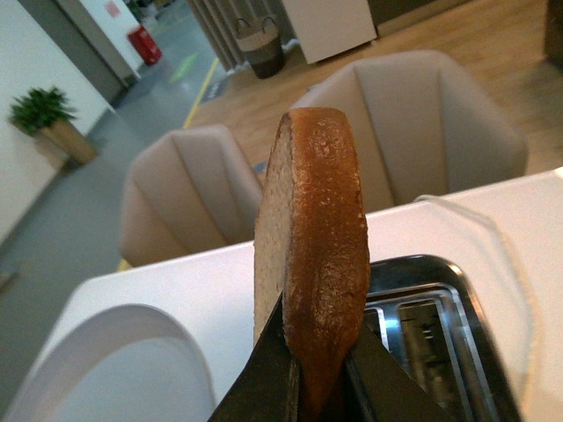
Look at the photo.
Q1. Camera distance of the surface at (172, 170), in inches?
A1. 37.2 in

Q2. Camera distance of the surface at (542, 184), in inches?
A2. 22.4 in

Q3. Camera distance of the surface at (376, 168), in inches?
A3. 32.1 in

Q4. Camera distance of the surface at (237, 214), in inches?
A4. 37.3 in

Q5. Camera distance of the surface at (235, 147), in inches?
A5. 33.5 in

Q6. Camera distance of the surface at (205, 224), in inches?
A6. 40.2 in

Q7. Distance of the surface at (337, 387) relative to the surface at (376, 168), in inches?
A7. 30.9 in

